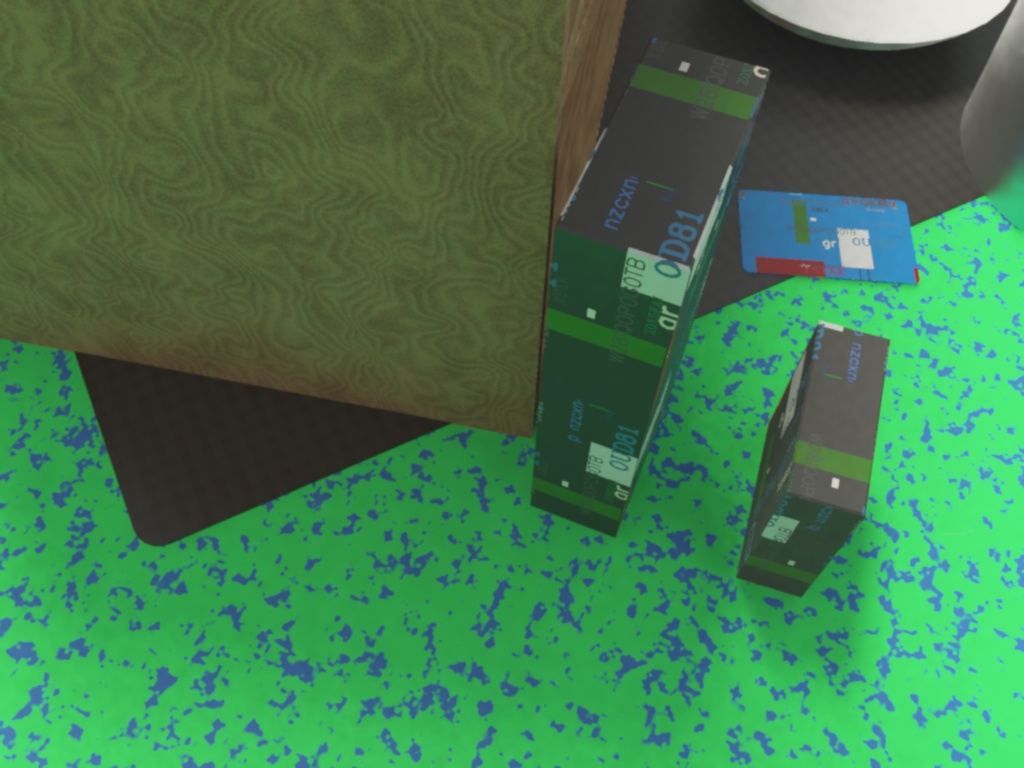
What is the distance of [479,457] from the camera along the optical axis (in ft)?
1.384

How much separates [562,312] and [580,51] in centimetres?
29.2

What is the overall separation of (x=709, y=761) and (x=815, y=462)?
118 millimetres

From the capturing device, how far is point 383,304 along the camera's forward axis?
0.364 metres

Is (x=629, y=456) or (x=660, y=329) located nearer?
(x=660, y=329)

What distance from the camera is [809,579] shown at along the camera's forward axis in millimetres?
375

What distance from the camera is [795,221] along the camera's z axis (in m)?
0.494

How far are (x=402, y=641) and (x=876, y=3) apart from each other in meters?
0.463

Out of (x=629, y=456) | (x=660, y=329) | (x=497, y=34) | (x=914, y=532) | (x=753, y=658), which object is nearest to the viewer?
(x=497, y=34)

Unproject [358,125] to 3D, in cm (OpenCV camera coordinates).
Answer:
(-4.5, -7.6, 28.8)

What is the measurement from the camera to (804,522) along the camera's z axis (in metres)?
0.340

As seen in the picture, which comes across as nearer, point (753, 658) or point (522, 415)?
point (753, 658)

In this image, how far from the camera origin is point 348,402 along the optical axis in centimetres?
43.3

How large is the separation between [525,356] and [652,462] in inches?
3.39

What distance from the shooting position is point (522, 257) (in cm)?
32.4

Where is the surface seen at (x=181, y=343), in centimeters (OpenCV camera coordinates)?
(-14.1, -1.7, 41.9)

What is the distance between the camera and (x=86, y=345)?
1.436 feet
